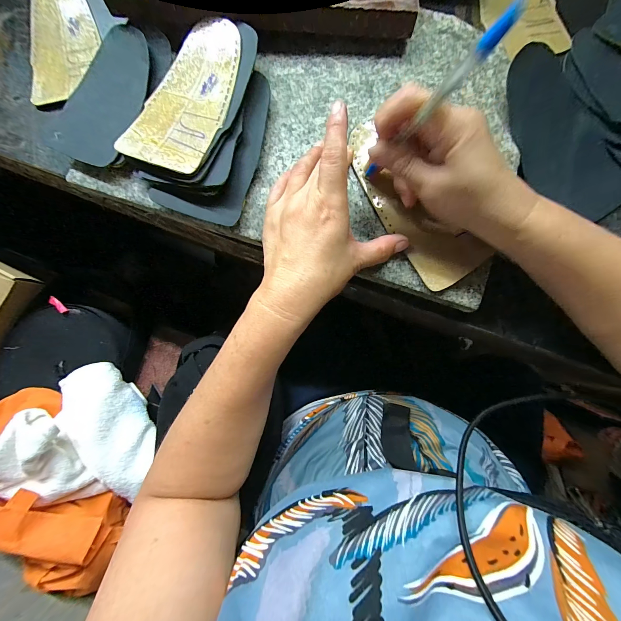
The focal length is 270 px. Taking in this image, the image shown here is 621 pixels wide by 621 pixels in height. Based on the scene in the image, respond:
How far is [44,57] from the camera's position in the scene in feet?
0.973

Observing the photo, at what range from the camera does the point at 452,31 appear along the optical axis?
26.4 cm

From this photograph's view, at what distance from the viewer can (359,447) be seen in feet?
0.989

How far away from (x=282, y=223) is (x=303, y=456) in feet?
0.865

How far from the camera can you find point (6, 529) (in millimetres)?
305

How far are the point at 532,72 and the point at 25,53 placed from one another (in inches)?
20.65

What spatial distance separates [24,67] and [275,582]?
0.535 m

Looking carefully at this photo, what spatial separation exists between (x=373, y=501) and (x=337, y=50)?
0.408 m

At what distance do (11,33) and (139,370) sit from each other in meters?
0.467

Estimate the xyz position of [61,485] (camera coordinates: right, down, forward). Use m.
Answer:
(-0.331, 0.234, 0.361)

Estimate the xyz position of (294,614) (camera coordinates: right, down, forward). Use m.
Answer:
(-0.009, 0.165, 0.148)

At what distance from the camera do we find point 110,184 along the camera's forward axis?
0.856ft

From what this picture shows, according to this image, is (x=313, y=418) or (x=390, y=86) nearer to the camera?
(x=390, y=86)

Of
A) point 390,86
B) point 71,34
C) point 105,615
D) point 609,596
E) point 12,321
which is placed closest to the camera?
point 609,596

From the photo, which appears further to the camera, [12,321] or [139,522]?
[12,321]

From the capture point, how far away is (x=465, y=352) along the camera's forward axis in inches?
16.97

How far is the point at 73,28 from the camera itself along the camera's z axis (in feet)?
0.978

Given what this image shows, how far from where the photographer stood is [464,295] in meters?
0.239

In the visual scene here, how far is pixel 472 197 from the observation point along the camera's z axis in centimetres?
18.5

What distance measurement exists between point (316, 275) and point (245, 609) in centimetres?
21.3

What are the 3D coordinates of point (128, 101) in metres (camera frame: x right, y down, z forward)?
(-0.172, -0.198, 0.257)

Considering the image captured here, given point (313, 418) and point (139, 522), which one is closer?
point (139, 522)

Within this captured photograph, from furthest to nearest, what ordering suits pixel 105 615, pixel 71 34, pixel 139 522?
pixel 71 34 > pixel 139 522 > pixel 105 615
